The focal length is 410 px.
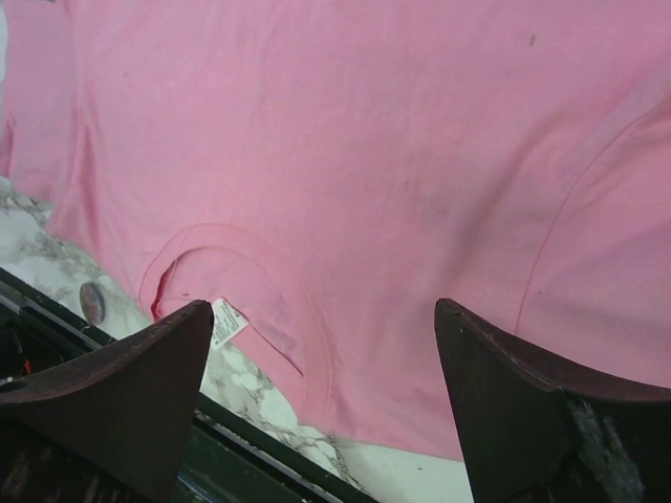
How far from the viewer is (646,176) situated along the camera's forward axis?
7.03 inches

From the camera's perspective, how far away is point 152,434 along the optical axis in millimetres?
100

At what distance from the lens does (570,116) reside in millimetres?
189

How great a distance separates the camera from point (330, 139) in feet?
0.829

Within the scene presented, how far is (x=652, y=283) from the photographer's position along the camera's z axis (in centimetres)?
18.5

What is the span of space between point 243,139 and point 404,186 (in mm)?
122

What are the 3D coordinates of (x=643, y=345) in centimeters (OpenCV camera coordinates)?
(14.2, 4.3, 18.9)

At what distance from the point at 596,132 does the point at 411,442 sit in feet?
0.663

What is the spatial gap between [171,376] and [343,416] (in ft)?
0.609

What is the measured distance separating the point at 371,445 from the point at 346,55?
9.82 inches

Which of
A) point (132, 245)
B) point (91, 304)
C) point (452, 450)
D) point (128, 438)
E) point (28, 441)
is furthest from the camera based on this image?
point (91, 304)

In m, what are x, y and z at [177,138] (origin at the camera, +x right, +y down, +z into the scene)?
(-0.124, -0.088, 0.315)

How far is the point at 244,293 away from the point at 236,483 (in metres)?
0.174

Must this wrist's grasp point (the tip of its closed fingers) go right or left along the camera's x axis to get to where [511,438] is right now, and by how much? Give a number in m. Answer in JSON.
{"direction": "right", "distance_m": 0.041}

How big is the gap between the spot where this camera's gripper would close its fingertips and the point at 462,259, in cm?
10.7

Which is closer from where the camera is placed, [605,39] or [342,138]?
[605,39]

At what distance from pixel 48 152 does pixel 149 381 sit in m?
0.415

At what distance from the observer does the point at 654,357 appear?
187 mm

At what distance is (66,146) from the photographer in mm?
391

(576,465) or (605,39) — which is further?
(605,39)

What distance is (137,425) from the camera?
9.3 centimetres

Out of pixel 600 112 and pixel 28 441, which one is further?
pixel 600 112

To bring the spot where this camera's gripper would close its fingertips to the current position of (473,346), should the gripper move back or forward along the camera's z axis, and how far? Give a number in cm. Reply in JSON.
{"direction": "back", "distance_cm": 4.4}

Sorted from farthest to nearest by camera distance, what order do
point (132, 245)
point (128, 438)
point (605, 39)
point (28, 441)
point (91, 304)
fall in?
point (91, 304), point (132, 245), point (605, 39), point (128, 438), point (28, 441)

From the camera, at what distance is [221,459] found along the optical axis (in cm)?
35.5

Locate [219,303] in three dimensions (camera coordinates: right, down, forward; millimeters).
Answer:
(-91, 38, 317)

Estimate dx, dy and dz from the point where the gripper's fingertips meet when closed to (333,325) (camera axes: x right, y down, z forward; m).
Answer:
(0.003, 0.027, 0.122)
